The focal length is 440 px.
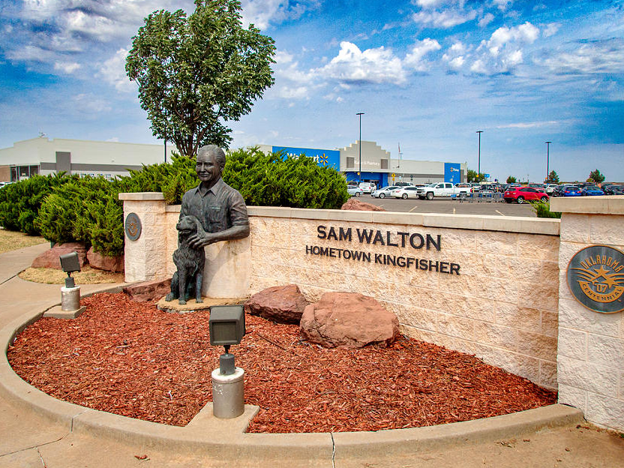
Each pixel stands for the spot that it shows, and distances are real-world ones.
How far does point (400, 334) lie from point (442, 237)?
4.25 feet

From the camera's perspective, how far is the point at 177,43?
1820 cm

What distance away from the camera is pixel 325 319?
4.98 m

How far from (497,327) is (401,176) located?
68.1 metres

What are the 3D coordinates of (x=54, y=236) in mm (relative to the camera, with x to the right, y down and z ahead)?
(-6128, 62, 10357)

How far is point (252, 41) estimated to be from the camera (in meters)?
18.7

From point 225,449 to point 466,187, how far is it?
49.1 meters

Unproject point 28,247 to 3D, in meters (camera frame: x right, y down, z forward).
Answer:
(-8.66, 0.42, 13.29)

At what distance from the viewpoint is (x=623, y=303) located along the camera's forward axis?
3.34 m

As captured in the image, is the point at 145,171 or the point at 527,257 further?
the point at 145,171

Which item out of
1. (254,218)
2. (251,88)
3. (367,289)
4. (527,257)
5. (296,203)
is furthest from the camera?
(251,88)

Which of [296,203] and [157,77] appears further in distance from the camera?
[157,77]

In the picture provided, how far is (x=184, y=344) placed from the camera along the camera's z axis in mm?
5123

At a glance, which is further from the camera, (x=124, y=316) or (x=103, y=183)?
(x=103, y=183)

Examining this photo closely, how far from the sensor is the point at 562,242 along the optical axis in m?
3.65

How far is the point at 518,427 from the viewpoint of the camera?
336 cm

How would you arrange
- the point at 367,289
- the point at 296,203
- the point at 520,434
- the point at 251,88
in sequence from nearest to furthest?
the point at 520,434 < the point at 367,289 < the point at 296,203 < the point at 251,88

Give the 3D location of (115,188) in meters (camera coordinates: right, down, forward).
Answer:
(-4.25, -0.98, 9.39)

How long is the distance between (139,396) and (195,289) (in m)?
2.91

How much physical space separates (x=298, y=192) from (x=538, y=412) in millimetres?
5636

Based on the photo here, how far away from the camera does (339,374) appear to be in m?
4.20

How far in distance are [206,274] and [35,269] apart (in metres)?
5.11

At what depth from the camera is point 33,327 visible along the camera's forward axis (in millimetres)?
5822
